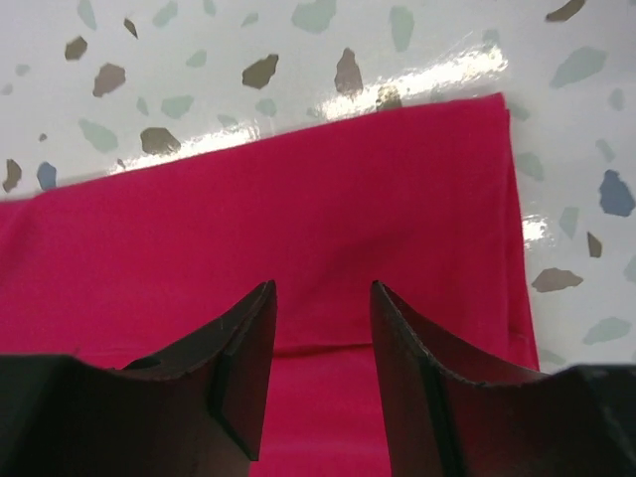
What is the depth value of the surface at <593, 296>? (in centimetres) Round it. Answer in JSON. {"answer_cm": 18}
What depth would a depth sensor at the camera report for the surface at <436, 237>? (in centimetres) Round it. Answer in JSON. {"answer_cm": 18}
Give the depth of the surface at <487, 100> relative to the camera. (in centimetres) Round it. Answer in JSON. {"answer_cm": 16}
